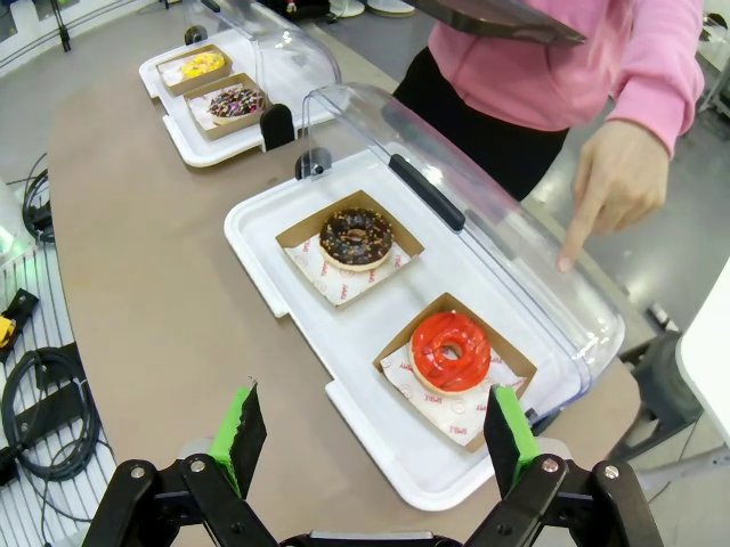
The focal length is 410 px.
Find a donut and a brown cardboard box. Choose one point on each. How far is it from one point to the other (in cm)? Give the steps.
Donut: pixel (445, 331), depth ≈ 44.8 cm
Brown cardboard box: pixel (520, 365), depth ≈ 45.0 cm
Gap across the image ≈ 10.1 cm
Depth gap = 45.0 − 44.8 = 0.2 cm
Distance = √(gap across the image² + depth gap²) = √(10.1² + 0.2²) = 10.1 cm
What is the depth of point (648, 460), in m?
1.227
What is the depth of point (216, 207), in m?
0.573
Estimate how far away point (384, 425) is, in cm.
42.3
